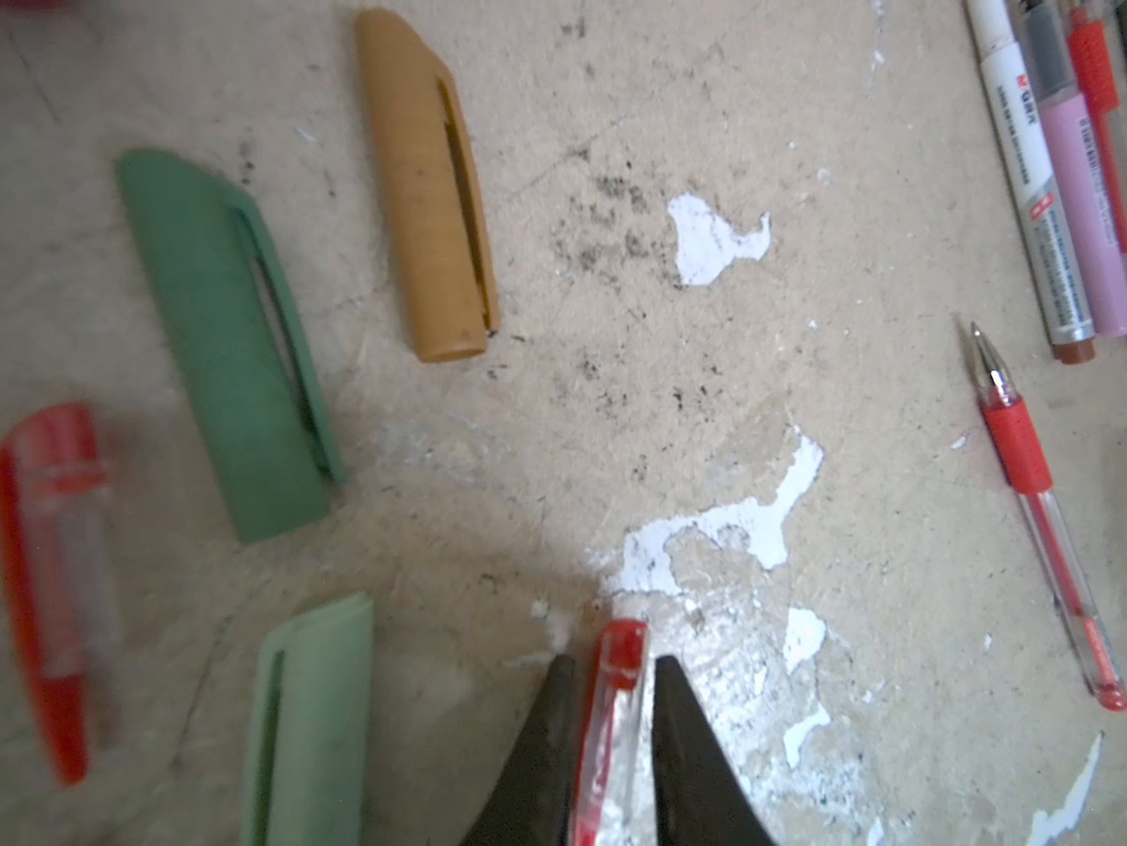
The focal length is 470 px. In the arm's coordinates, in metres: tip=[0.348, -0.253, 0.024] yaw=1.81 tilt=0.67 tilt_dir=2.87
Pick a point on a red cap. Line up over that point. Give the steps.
Red cap: pixel (604, 739)
Spot straight below the gripper: (610, 681)
Error right in the picture ≈ 0.000 m
Error up in the picture ≈ -0.011 m
Picture right, in the arm's axes = (cos(yaw), sin(yaw)) = (cos(1.81), sin(1.81)) = (-0.237, 0.972)
Picture up, in the arm's axes = (-sin(yaw), cos(yaw)) = (-0.972, -0.237)
Move = error right · picture right + error up · picture up = 0.000 · (-0.237, 0.972) + (-0.011) · (-0.972, -0.237) = (0.011, 0.003) m
Goal = tip + move = (0.348, -0.253) + (0.011, 0.003) = (0.359, -0.250) m
Distance to move = √(0.011² + 0.003²) = 0.011 m
Lined up to begin with (within 0.02 m)? 0.011 < 0.02, so yes
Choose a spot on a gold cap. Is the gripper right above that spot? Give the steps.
Gold cap: pixel (424, 191)
Spot straight below the gripper: (610, 681)
Error right in the picture ≈ -0.039 m
Error up in the picture ≈ 0.087 m
Picture right, in the arm's axes = (cos(yaw), sin(yaw)) = (cos(1.81), sin(1.81)) = (-0.237, 0.972)
Picture up, in the arm's axes = (-sin(yaw), cos(yaw)) = (-0.972, -0.237)
Move = error right · picture right + error up · picture up = -0.039 · (-0.237, 0.972) + 0.087 · (-0.972, -0.237) = (-0.075, -0.059) m
Goal = tip + move = (0.348, -0.253) + (-0.075, -0.059) = (0.273, -0.312) m
Distance to move = √((-0.075)² + (-0.059)²) = 0.095 m
Lined up (within 0.02 m)? 0.095 ≥ 0.02, so no
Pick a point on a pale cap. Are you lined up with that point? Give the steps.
Pale cap: pixel (308, 718)
Spot straight below the gripper: (610, 681)
Error right in the picture ≈ -0.052 m
Error up in the picture ≈ 0.005 m (measured in the arm's xy plane; from this camera angle, the point appears below the landing spot)
Picture right, in the arm's axes = (cos(yaw), sin(yaw)) = (cos(1.81), sin(1.81)) = (-0.237, 0.972)
Picture up, in the arm's axes = (-sin(yaw), cos(yaw)) = (-0.972, -0.237)
Move = error right · picture right + error up · picture up = -0.052 · (-0.237, 0.972) + 0.005 · (-0.972, -0.237) = (0.007, -0.052) m
Goal = tip + move = (0.348, -0.253) + (0.007, -0.052) = (0.355, -0.305) m
Distance to move = √(0.007² + (-0.052)²) = 0.052 m
Lined up (within 0.02 m)? 0.052 ≥ 0.02, so no
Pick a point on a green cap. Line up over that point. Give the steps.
Green cap: pixel (230, 344)
Spot straight below the gripper: (610, 681)
Error right in the picture ≈ -0.065 m
Error up in the picture ≈ 0.059 m
Picture right, in the arm's axes = (cos(yaw), sin(yaw)) = (cos(1.81), sin(1.81)) = (-0.237, 0.972)
Picture up, in the arm's axes = (-sin(yaw), cos(yaw)) = (-0.972, -0.237)
Move = error right · picture right + error up · picture up = -0.065 · (-0.237, 0.972) + 0.059 · (-0.972, -0.237) = (-0.042, -0.077) m
Goal = tip + move = (0.348, -0.253) + (-0.042, -0.077) = (0.306, -0.330) m
Distance to move = √((-0.042)² + (-0.077)²) = 0.088 m
Lined up to begin with (within 0.02 m)? 0.088 ≥ 0.02, so no
